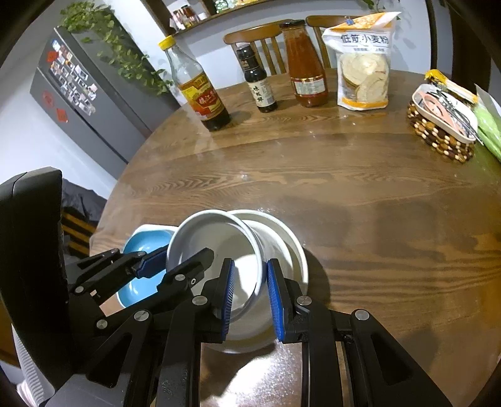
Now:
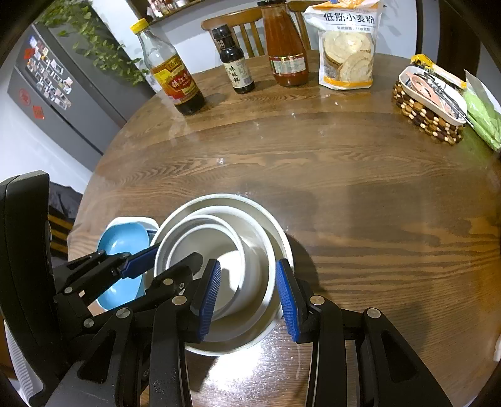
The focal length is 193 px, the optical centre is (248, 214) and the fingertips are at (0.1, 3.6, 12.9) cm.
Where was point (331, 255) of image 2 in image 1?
[343, 269]
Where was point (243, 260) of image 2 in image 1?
[260, 264]
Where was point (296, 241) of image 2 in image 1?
[312, 254]
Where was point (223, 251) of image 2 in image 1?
[240, 254]
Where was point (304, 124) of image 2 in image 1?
[323, 145]
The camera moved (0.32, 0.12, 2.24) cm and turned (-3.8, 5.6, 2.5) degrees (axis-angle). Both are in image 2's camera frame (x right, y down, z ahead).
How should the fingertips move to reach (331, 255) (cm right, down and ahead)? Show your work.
Same point in image 1: (343, 269)
Lens distortion: too large to triangulate
Depth ≈ 18.1 cm
Right of the camera ≈ 8.4 cm
Down from the camera ≈ 4.2 cm
Offset = (right, down, depth) − fingertips = (8.4, 4.2, 18.1) − (0.1, 3.6, 12.9) = (8.3, 0.6, 5.2) cm
Between the fingers? no
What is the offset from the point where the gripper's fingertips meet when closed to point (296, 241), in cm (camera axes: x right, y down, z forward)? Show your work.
Same point in image 1: (312, 254)
Lens distortion: small
Without the rotation = (312, 254) rotated by (3.8, -5.6, -2.5) degrees = (292, 238)
Parallax in x = 292 − 296 = -4 px, too small to triangulate
Depth ≈ 19.8 cm
Right of the camera ≈ 5.1 cm
Down from the camera ≈ 2.8 cm
Offset = (right, down, depth) − fingertips = (5.1, 2.8, 19.8) − (0.1, 3.6, 12.9) = (5.0, -0.8, 6.9) cm
Between the fingers? no
